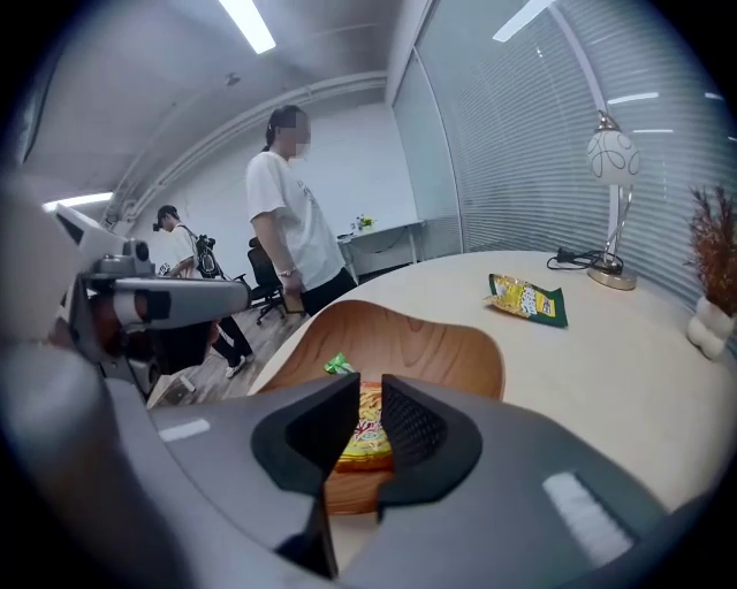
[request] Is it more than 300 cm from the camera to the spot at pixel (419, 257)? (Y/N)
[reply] N.
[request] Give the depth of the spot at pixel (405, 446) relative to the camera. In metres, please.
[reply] 0.074 m.
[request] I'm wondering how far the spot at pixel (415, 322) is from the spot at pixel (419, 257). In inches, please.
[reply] 92.9 in.
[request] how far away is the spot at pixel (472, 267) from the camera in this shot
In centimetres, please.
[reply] 49.4 cm.
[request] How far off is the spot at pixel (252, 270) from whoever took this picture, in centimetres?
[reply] 252.6 cm.
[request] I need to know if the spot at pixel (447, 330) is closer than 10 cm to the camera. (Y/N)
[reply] N.
